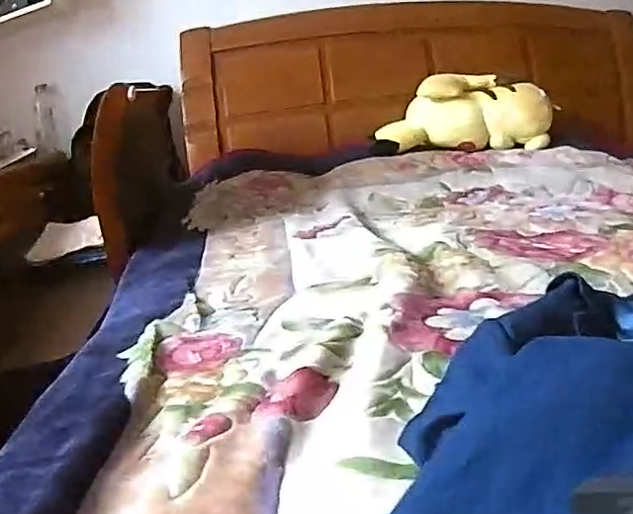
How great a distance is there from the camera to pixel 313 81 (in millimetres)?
1735

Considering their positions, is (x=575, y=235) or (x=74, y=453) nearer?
(x=74, y=453)

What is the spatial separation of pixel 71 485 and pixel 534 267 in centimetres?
62.4

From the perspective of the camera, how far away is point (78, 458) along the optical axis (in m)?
0.44

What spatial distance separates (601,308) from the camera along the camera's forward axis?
20.32 inches

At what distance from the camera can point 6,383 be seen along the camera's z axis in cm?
92.8

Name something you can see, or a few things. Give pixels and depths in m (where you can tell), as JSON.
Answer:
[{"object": "wooden headboard", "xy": [406, 56], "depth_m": 1.733}, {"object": "large dark blue garment", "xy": [556, 430]}, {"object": "yellow plush toy", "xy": [478, 115], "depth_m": 1.522}]

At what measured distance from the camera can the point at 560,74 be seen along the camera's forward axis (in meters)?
1.73

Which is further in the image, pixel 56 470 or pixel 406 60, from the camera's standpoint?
pixel 406 60

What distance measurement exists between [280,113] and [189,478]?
1439 mm

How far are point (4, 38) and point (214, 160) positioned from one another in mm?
894

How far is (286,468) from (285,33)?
154.8cm

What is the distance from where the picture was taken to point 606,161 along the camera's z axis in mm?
1442

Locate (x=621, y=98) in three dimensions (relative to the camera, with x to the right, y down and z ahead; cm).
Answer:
(93.1, -55.3, 173.7)

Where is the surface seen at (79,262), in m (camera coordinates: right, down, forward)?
(-0.545, -0.010, 1.340)

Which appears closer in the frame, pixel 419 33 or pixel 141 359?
pixel 141 359

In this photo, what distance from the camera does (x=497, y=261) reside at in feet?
2.73

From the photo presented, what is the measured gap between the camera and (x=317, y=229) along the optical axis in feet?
3.68
